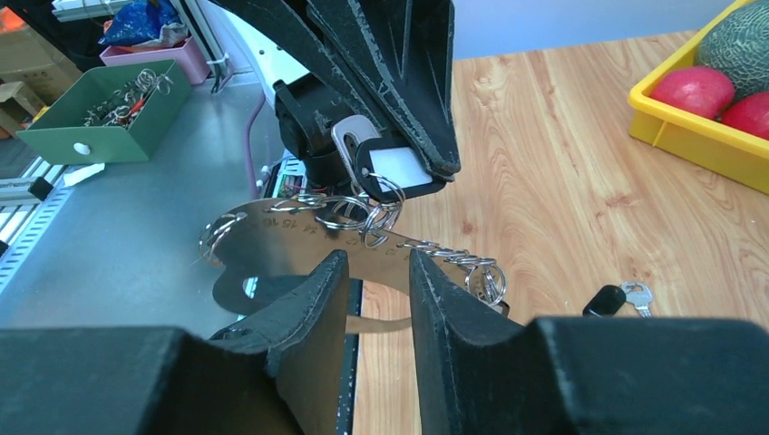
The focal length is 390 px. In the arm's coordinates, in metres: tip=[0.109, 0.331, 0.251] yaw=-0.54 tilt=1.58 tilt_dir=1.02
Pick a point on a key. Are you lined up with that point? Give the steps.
Key: at (637, 289)
Going straight down, the gripper lands at: (413, 416)
Gap right in the image ≈ 0.216 m
Gap up in the image ≈ 0.098 m
Image right, in the arm's axes = (cos(yaw), sin(yaw)) = (cos(-0.54), sin(-0.54)) = (0.858, -0.514)
Image up, in the arm's axes = (-sin(yaw), cos(yaw)) = (0.514, 0.858)
Move = gap right * image right + gap up * image up = 0.216 * (0.858, -0.514) + 0.098 * (0.514, 0.858) = (0.236, -0.027) m
Target = tip + move = (0.109, 0.331) + (0.236, -0.027) = (0.345, 0.304) m
Length of the move = sqrt(0.236^2 + (-0.027)^2) = 0.238 m
Lined up (within 0.02 m)? 0.238 >= 0.02, so no
